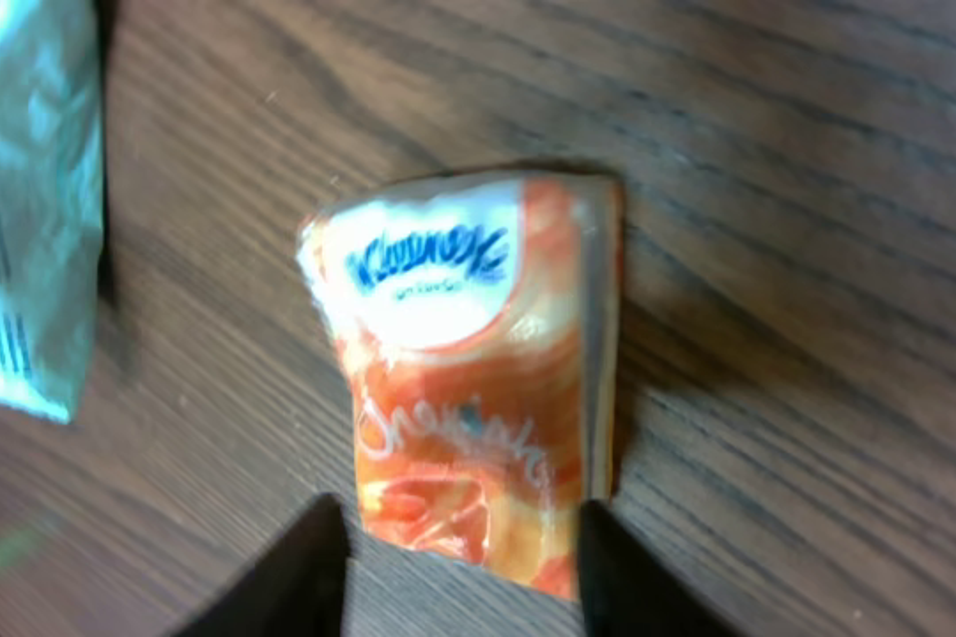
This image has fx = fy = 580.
To point right at the packet near (459, 266), the image-frame shift for the gripper is up.
From where the picture was taken, the packet near (459, 266) is about 89 mm away.
